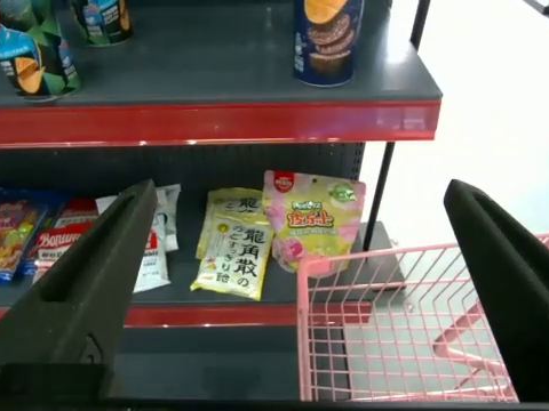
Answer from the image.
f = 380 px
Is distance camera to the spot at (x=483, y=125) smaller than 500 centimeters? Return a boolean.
True
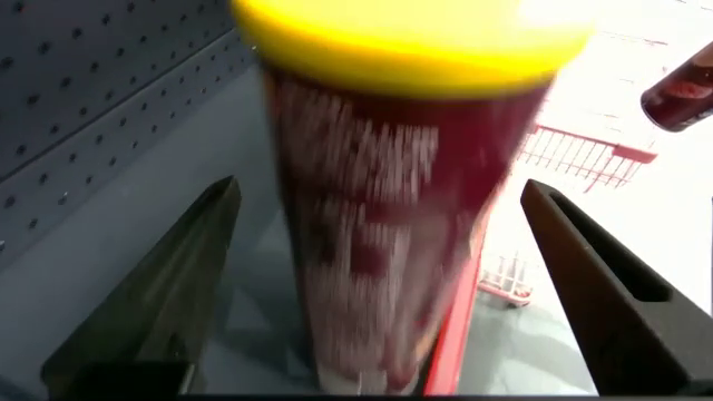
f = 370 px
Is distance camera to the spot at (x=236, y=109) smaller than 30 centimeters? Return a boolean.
False
